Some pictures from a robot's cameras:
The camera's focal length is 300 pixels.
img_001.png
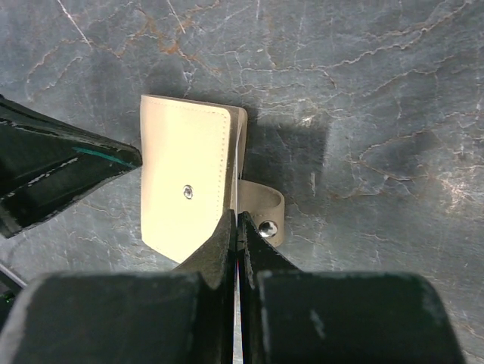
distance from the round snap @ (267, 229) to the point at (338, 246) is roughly 4 centimetres
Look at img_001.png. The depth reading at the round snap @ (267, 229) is 16 centimetres.
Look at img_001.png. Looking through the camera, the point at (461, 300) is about 13 centimetres away.
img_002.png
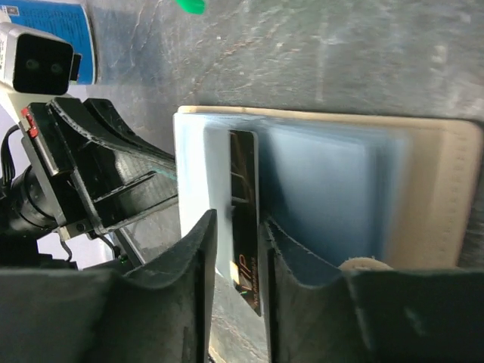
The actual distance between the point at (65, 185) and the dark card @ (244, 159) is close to 15 centimetres.
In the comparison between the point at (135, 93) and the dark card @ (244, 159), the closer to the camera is the dark card @ (244, 159).
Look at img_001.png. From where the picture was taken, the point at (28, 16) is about 25 centimetres away.
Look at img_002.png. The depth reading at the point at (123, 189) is 20 centimetres.
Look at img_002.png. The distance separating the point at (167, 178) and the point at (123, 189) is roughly 3 centimetres.
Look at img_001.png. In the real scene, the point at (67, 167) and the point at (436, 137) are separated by 20 centimetres, point to point.
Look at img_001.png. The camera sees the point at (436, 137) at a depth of 13 centimetres.
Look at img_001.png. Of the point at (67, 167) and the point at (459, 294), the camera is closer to the point at (459, 294).
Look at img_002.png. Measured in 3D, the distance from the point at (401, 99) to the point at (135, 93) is 27 centimetres.
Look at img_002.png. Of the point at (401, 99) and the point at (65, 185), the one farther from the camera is the point at (65, 185).
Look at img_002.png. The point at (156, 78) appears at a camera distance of 25 centimetres.
